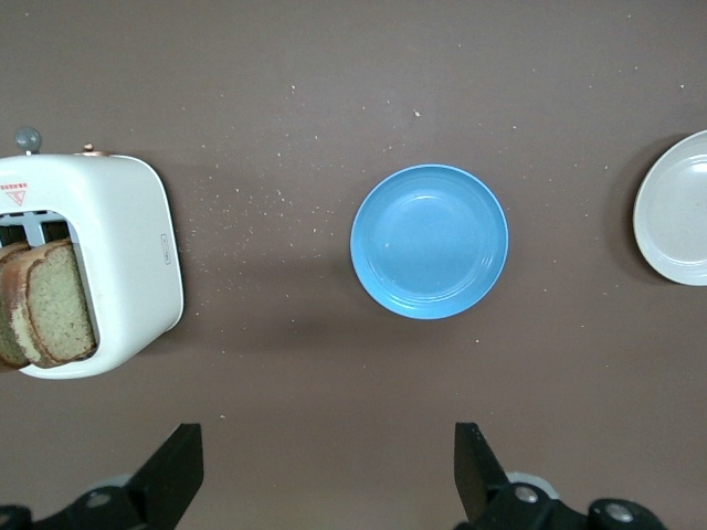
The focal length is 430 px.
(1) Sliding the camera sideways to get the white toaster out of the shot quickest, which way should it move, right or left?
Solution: right
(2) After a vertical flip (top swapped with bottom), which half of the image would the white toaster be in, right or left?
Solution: left
